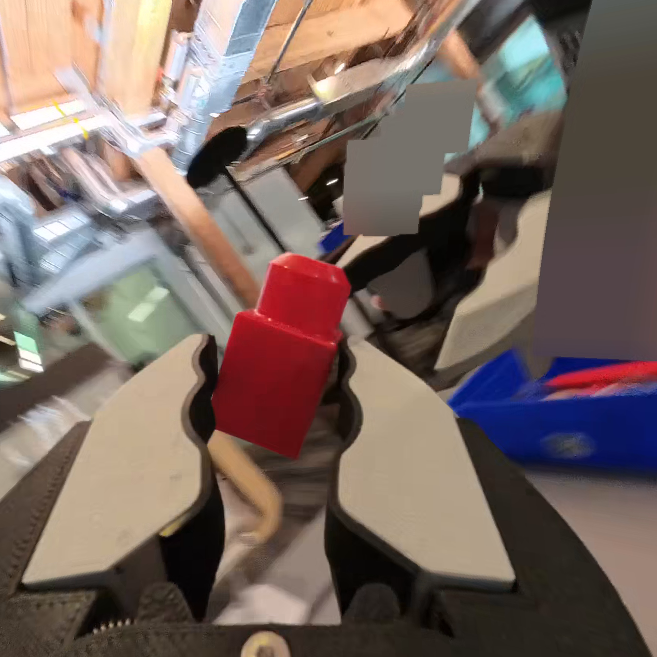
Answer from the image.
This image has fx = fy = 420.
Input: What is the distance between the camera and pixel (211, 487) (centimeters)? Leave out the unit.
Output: 7.1
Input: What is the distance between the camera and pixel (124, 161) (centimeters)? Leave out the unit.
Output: 346.7
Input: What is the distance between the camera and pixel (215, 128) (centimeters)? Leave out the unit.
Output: 476.4
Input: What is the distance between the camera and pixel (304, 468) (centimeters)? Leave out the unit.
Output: 311.9
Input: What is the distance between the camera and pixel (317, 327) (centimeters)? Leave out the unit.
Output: 12.4
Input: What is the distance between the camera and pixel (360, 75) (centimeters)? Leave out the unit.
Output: 538.7
